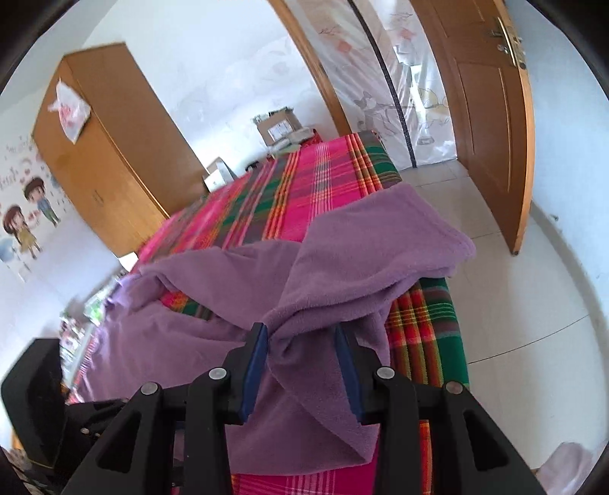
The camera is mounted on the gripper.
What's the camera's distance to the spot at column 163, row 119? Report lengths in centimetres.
Estimated at 110 cm.
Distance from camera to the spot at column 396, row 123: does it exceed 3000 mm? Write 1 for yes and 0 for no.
0
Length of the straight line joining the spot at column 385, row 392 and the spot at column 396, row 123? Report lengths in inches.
I get 69 in.
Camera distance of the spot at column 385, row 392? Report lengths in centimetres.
Maybe 7 cm.
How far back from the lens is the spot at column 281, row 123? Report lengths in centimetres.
110 cm, roughly.
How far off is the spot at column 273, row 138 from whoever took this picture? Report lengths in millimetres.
Around 1161 mm.
